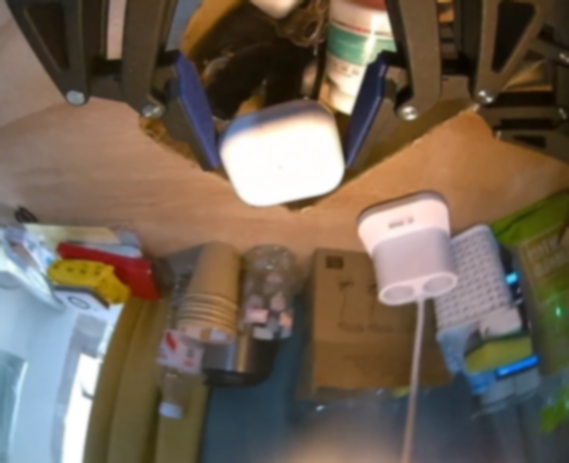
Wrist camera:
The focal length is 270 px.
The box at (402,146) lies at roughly 0.14 m from the camera.
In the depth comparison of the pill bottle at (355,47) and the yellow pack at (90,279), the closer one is the pill bottle.
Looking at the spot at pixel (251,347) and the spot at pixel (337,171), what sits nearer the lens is the spot at pixel (337,171).
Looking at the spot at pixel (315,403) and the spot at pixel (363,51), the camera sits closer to the spot at pixel (363,51).
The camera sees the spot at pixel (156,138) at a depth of 0.14 m.
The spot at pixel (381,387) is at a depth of 0.22 m.
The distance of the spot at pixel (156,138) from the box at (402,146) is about 0.14 m.
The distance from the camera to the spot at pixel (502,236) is 0.27 m.
